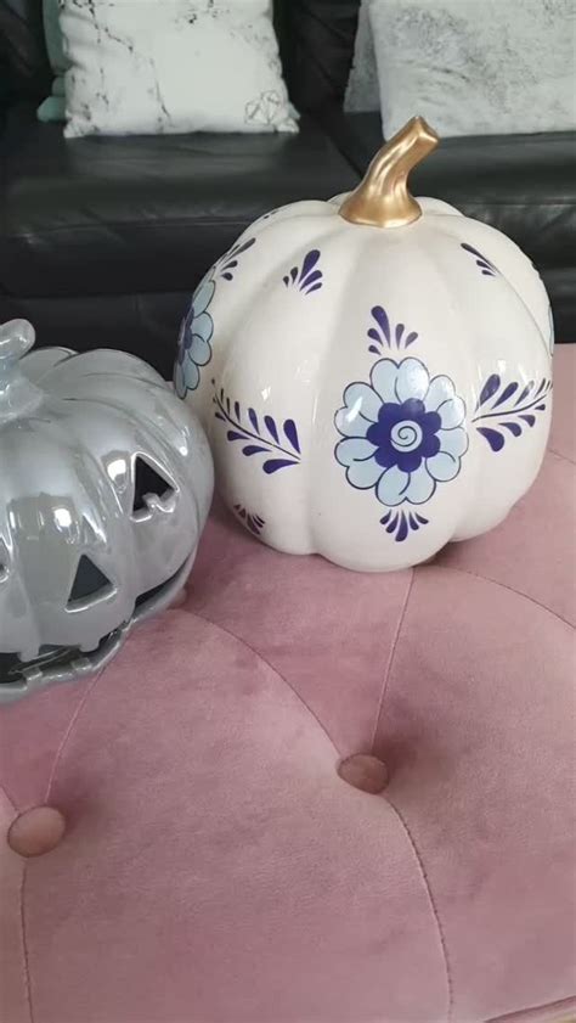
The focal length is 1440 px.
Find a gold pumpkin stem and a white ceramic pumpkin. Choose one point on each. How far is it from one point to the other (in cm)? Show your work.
Gold pumpkin stem: at (391, 180), depth ≈ 80.9 cm
White ceramic pumpkin: at (372, 370), depth ≈ 77.2 cm
Difference across the image ≈ 11.1 cm
Depth difference = 80.9 - 77.2 = 3.7 cm
Total distance = √(difference across the image² + depth difference²) = √(11.1² + 3.7²) = 11.7 cm
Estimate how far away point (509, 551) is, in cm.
85.6
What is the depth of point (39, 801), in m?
0.733
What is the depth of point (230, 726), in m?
0.749
